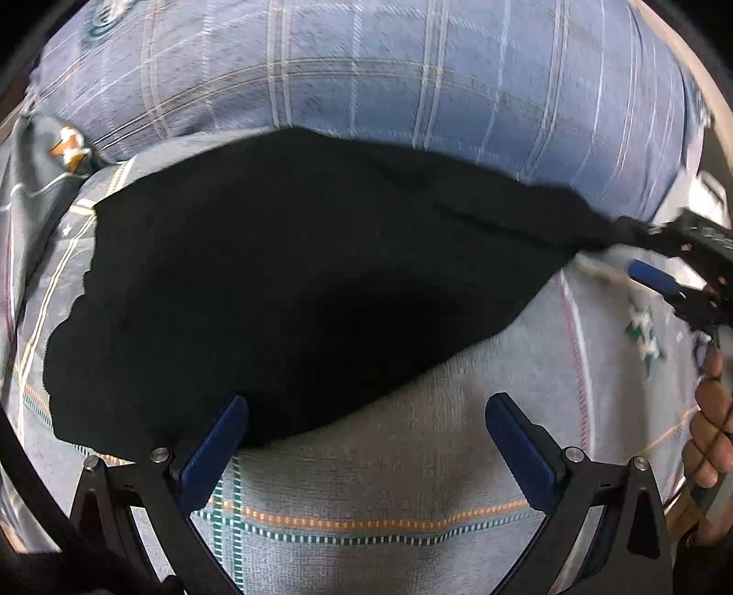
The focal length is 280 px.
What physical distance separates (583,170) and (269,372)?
0.451 m

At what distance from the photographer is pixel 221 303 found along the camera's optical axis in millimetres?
136

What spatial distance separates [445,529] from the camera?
0.334 feet

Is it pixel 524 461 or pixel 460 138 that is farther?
pixel 460 138

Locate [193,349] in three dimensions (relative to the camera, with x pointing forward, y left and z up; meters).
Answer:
(0.123, 0.088, -0.020)

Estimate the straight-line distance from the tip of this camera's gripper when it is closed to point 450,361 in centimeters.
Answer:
4.8

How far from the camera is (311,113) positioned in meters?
0.242

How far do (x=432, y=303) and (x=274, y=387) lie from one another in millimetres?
93

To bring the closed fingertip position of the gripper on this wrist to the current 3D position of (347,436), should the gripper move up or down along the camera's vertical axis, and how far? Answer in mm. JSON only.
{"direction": "down", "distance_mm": 23}

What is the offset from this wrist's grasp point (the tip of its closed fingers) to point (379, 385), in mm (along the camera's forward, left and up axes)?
(1, -7, -1)

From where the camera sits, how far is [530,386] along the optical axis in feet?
0.464

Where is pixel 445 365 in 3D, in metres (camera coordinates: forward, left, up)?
(0.142, -0.042, -0.029)

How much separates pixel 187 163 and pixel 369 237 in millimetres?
179

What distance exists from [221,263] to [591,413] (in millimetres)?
257

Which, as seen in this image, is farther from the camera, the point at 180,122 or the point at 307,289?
the point at 180,122

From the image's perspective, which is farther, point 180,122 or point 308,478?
point 180,122

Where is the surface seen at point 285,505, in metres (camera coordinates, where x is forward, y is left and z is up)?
(0.101, 0.036, -0.088)

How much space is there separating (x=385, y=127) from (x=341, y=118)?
1.97 inches

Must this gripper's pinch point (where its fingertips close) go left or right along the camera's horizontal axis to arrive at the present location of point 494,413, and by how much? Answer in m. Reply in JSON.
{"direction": "right", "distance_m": 0.053}

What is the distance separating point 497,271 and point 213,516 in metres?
0.214

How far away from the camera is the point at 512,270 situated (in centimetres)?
17.2

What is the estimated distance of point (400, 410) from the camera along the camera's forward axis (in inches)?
5.09

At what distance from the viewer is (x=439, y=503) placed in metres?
0.109

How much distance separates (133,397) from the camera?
106 millimetres

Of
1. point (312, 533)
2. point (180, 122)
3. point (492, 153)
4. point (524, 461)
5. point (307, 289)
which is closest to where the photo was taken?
point (524, 461)

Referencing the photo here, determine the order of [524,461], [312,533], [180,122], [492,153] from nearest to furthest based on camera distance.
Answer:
[524,461] → [312,533] → [180,122] → [492,153]

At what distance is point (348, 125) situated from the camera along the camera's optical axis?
0.846ft
